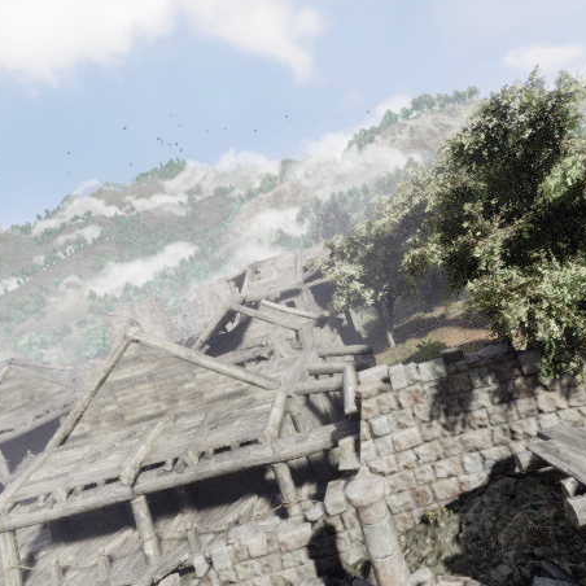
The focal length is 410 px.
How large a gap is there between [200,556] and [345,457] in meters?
4.12

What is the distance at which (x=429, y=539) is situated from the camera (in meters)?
7.94

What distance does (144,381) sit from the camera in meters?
14.4

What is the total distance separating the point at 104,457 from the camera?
532 inches

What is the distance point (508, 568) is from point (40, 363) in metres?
55.3

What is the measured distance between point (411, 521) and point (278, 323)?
14.9 meters

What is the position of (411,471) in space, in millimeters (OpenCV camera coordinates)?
(2518, 3746, 8617)

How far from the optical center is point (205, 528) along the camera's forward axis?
38.6ft

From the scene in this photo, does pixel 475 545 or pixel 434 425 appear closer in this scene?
pixel 475 545

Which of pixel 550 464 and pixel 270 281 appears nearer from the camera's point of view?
pixel 550 464

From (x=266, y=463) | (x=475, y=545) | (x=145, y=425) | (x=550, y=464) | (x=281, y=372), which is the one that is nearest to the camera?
(x=550, y=464)

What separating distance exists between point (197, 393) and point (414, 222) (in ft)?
42.5

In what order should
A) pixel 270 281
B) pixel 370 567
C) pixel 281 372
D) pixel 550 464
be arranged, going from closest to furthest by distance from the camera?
pixel 550 464 → pixel 370 567 → pixel 281 372 → pixel 270 281

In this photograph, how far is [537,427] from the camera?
26.9 feet

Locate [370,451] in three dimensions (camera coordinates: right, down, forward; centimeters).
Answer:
(166, 336, 873)

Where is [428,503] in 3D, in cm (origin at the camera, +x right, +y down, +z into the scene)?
(287, 442, 859)

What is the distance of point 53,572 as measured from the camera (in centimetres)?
1246

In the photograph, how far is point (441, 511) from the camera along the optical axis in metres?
8.39

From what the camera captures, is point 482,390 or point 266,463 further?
point 266,463

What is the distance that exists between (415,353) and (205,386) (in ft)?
34.6

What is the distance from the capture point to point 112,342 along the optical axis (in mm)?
45729

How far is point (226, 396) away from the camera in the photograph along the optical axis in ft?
45.6

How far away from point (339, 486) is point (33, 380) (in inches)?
1151
